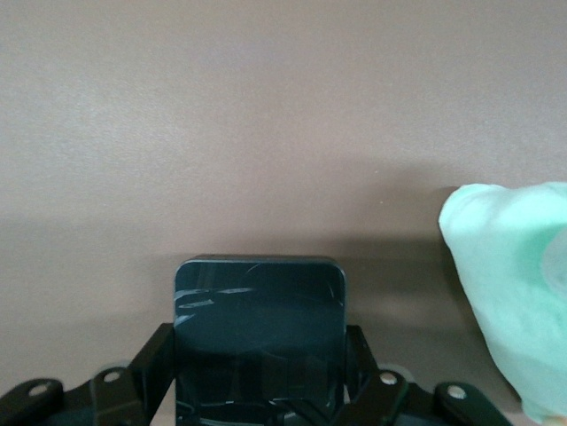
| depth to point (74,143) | 17.0 centimetres. |
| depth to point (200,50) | 17.2 centimetres. |
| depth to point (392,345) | 18.7 centimetres. |
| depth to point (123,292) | 17.5 centimetres. |
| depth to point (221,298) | 13.8 centimetres. |
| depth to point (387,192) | 18.3 centimetres. |
